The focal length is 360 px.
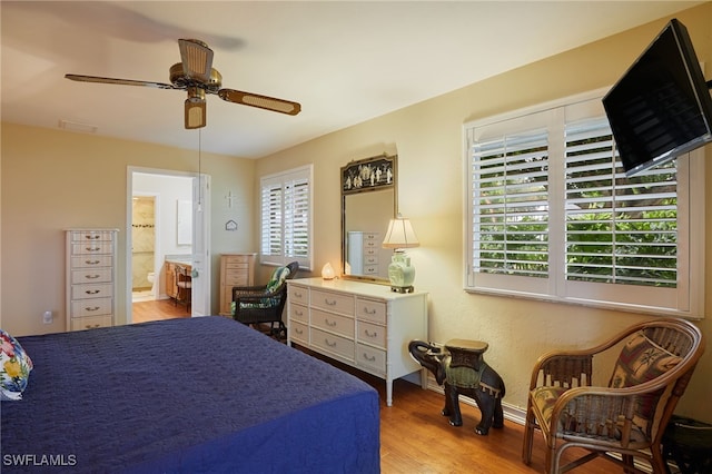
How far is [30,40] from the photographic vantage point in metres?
2.25

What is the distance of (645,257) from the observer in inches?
81.5

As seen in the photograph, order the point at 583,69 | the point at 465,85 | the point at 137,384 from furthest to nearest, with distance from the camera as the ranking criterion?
the point at 465,85 → the point at 583,69 → the point at 137,384

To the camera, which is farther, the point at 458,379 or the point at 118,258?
the point at 118,258

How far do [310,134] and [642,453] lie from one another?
3.92 m

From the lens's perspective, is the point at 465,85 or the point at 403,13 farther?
the point at 465,85

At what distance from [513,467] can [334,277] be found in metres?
2.43

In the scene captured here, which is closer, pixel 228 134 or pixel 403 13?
pixel 403 13

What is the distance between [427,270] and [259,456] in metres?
2.25

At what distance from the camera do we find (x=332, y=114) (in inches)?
142

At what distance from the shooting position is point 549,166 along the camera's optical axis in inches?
96.3

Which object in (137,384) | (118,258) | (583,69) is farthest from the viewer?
(118,258)

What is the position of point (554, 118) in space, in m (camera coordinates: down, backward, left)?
(-0.79, -2.43, -1.33)

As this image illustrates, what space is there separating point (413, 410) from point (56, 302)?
4177 millimetres

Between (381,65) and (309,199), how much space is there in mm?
2225

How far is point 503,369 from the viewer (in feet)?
8.91

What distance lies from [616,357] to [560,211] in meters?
0.94

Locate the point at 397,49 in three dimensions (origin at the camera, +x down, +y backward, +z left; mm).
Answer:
(-1208, -2348, -269)

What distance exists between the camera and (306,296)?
366 cm

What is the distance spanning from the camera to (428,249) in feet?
10.5

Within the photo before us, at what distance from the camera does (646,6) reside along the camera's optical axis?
193cm

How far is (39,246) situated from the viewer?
13.5ft

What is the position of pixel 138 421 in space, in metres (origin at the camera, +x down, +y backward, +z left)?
(0.64, -1.27, 0.76)
